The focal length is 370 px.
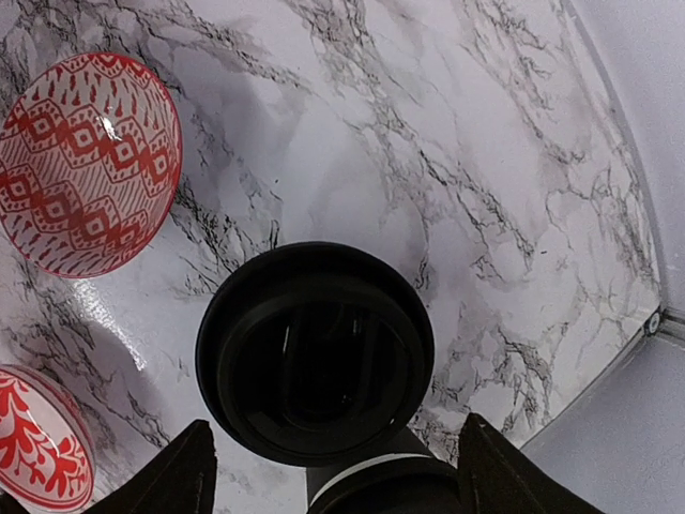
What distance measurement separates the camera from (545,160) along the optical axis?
0.853 feet

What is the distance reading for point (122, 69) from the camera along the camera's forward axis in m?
0.15

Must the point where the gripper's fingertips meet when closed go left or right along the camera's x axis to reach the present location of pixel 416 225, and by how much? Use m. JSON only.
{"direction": "right", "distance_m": 0.055}

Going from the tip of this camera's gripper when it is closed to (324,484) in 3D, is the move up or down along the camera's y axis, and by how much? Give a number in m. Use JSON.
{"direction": "down", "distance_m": 0.060}

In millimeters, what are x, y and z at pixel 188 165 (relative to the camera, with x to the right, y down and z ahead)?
(-90, -55, 213)

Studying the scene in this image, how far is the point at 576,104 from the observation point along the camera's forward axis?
0.26 m

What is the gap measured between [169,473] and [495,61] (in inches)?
12.21

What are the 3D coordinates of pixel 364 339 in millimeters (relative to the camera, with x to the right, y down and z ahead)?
(10, 27, 115)

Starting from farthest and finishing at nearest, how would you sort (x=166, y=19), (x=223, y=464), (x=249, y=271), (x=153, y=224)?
(x=223, y=464), (x=166, y=19), (x=153, y=224), (x=249, y=271)

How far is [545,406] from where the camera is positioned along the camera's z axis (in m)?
0.29

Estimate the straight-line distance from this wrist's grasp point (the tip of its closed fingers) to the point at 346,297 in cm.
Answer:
4.3

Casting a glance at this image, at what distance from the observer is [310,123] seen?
0.735 feet

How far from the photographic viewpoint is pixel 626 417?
0.30 meters

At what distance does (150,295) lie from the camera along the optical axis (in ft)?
0.71

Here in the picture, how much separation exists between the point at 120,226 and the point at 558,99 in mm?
344

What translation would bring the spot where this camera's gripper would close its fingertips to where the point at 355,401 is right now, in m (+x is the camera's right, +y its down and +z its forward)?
(0.006, -0.002, 0.025)

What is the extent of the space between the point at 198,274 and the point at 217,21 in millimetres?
168

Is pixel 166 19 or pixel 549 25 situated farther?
pixel 549 25

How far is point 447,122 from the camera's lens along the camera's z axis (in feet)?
0.79

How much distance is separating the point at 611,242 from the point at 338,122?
0.28 m

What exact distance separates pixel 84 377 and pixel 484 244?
309 millimetres

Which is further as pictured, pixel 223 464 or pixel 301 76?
pixel 223 464

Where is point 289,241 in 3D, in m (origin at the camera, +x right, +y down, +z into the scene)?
(-0.028, -0.008, 0.231)

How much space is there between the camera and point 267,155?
222mm

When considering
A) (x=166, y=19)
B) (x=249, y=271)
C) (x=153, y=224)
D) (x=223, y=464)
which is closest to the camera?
(x=249, y=271)

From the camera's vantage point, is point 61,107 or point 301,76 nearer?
point 61,107

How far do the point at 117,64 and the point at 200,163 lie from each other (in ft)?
0.27
